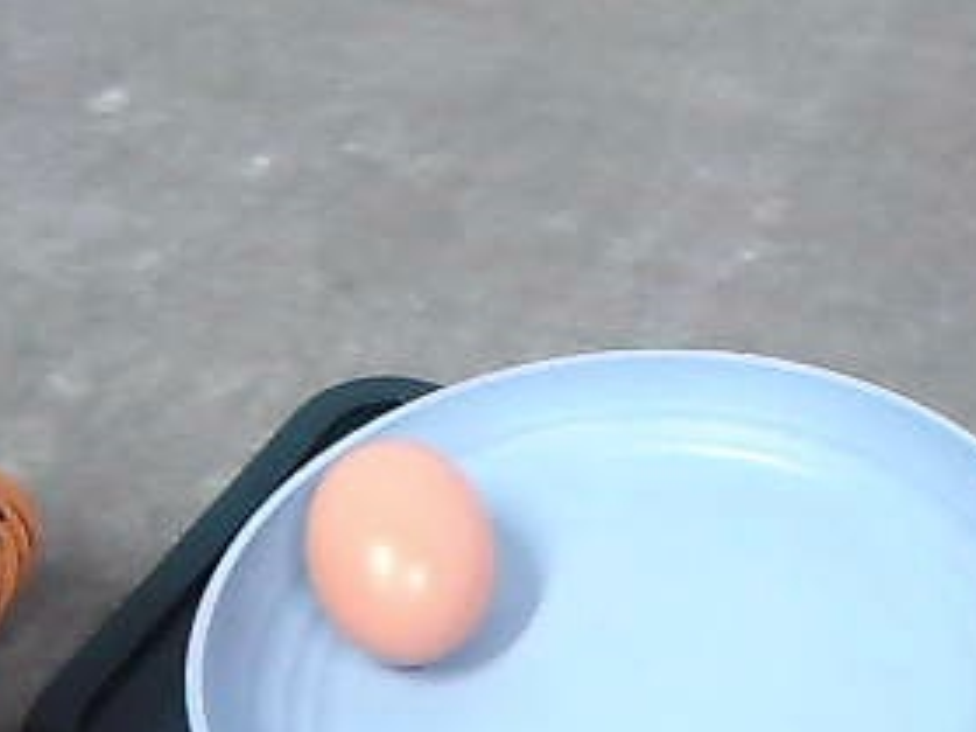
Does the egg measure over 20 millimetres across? Yes
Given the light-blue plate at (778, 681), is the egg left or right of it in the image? Left
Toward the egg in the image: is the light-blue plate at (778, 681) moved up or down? Up
